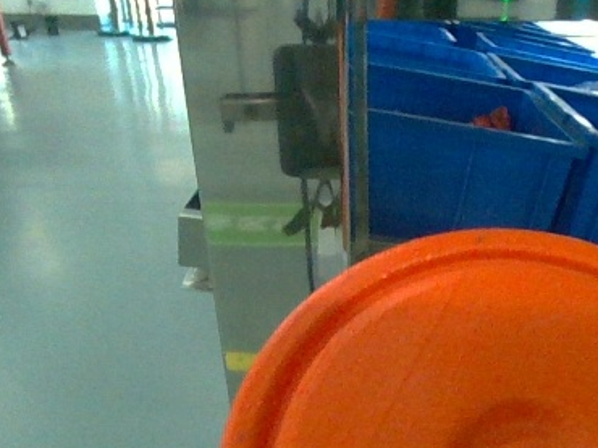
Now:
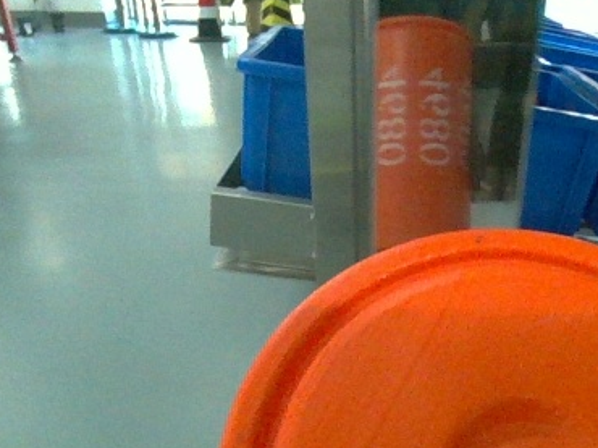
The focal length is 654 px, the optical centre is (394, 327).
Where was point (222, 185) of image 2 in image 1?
[190, 207]
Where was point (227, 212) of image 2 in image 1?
[194, 234]
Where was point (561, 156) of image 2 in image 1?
[524, 178]
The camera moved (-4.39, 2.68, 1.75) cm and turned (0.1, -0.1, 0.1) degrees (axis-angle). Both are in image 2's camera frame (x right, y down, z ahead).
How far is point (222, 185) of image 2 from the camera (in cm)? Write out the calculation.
Same point in image 1: (190, 207)
Lens distortion: small
Without the rotation = (190, 207) rotated by (-0.1, 0.1, -0.1) degrees = (191, 209)
Parallax in x = 191 − 222 = -31 px
Pixels from centre = 191 − 394 = -203 px
Depth = (focal length × move right − pixels from centre × move ahead) ÷ parallax = (654 × (-4.39) − (-203) × 1.75) ÷ (-31) = (-2871.06 − (-355.25)) ÷ (-31) = -2515.81 ÷ (-31) = 81.2 cm
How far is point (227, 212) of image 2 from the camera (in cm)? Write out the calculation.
Same point in image 1: (194, 234)
Lens distortion: small
Without the rotation = (194, 234) rotated by (-0.1, 0.1, -0.1) degrees = (195, 236)
Parallax in x = 195 − 227 = -32 px
Pixels from centre = 195 − 394 = -199 px
Depth = (focal length × move right − pixels from centre × move ahead) ÷ parallax = (654 × (-4.39) − (-199) × 1.75) ÷ (-32) = (-2871.06 − (-348.25)) ÷ (-32) = -2522.81 ÷ (-32) = 78.8 cm
